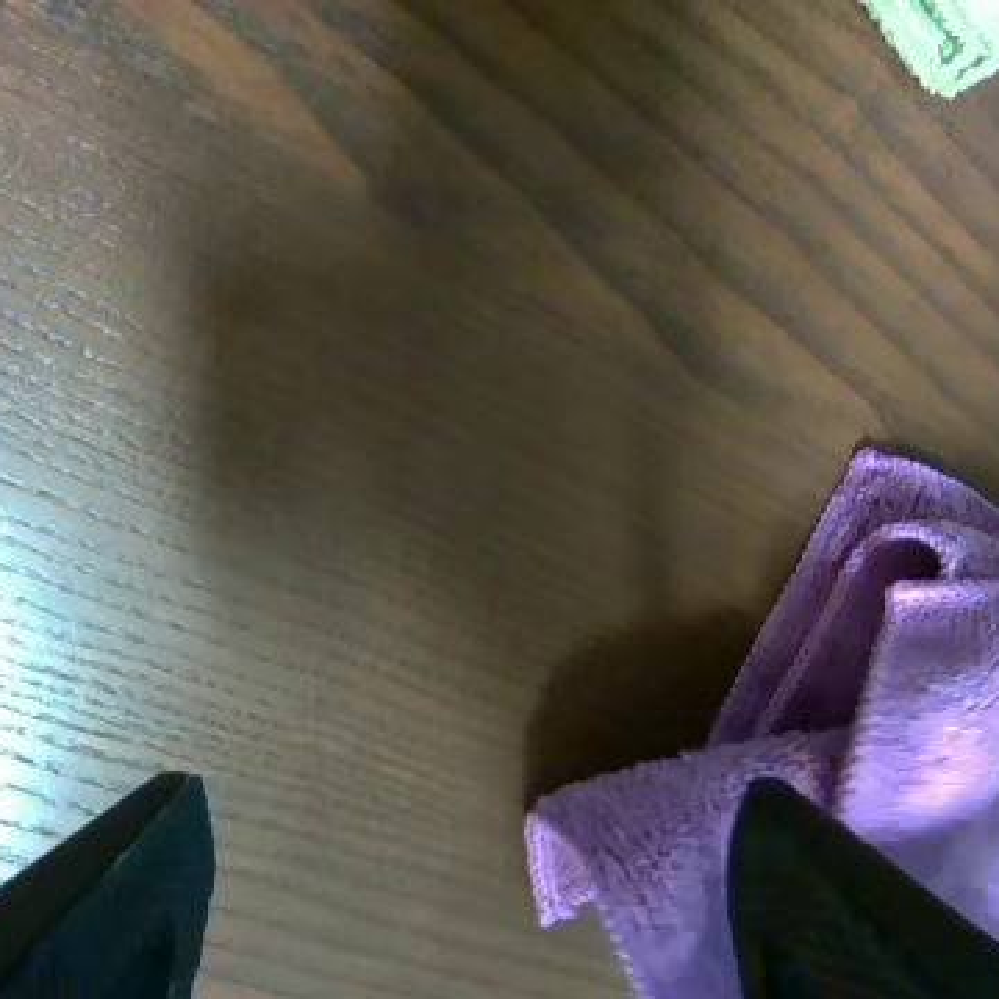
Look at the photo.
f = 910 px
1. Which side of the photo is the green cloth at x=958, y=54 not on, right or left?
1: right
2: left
2
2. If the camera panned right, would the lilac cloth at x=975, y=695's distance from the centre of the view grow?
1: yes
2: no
2
